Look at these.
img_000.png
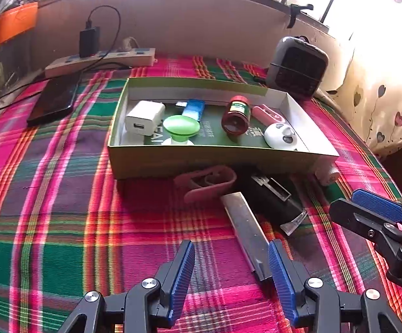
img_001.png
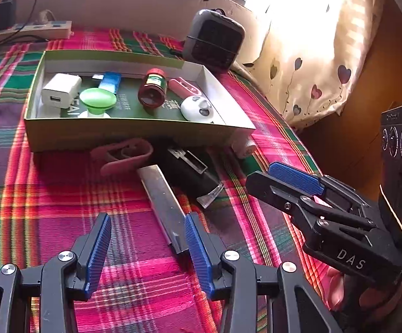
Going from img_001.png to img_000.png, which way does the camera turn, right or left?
left

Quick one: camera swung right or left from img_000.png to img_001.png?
right

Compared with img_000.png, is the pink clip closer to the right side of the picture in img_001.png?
no

